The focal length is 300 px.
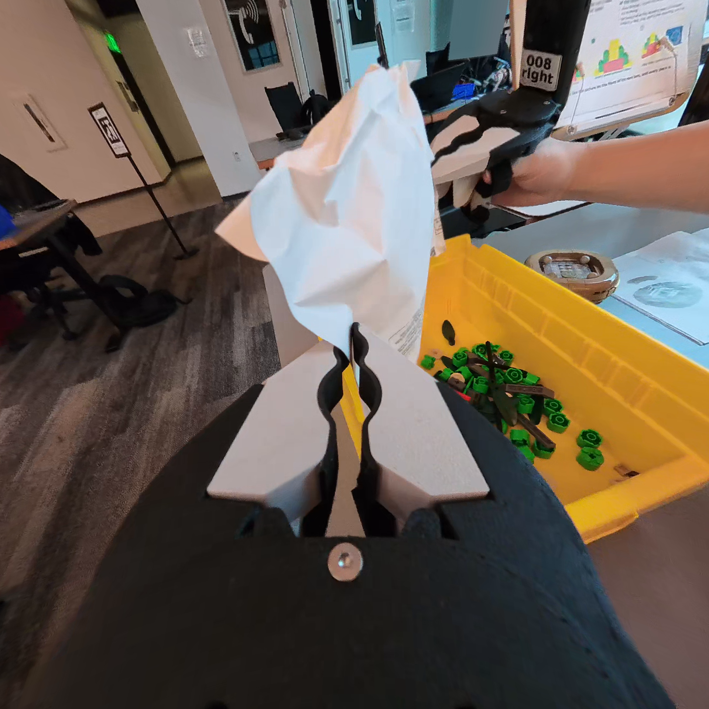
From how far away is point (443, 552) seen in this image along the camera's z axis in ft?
0.168

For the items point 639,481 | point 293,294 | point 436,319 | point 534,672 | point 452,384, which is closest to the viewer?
point 534,672

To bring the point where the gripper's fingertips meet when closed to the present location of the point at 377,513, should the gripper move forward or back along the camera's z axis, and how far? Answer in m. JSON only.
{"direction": "forward", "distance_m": 0.082}

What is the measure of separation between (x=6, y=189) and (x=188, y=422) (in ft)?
6.574

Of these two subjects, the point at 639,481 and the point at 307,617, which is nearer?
the point at 307,617

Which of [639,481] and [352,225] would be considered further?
[639,481]

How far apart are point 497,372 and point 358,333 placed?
9.62 inches

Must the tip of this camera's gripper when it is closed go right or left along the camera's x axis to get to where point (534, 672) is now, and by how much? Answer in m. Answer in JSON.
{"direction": "right", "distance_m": 0.024}

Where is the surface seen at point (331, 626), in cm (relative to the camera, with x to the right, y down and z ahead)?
(-0.3, 3.9, 4.3)

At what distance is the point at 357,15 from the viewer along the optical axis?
3.215m

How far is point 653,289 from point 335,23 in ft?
14.142

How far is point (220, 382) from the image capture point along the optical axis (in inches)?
57.61

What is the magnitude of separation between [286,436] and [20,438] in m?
2.089

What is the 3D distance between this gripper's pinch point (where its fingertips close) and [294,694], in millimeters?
129

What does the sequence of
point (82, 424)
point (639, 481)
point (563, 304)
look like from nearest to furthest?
point (639, 481) → point (563, 304) → point (82, 424)

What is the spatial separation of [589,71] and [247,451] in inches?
28.80

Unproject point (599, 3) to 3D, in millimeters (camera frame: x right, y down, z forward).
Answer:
(363, -519, 440)

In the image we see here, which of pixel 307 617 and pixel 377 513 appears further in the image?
pixel 377 513

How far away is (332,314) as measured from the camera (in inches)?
4.78

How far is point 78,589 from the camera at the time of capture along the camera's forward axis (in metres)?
0.901

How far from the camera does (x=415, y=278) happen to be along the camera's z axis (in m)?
0.152

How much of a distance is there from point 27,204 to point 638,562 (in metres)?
3.006

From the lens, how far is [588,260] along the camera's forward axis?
0.371 m

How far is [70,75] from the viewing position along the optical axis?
451.9 cm

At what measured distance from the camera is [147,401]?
4.782ft

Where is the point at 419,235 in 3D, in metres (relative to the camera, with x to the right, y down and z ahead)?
(0.032, -0.059, 0.147)

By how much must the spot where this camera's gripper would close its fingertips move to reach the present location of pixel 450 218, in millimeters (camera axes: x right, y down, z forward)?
(177, -235, 394)
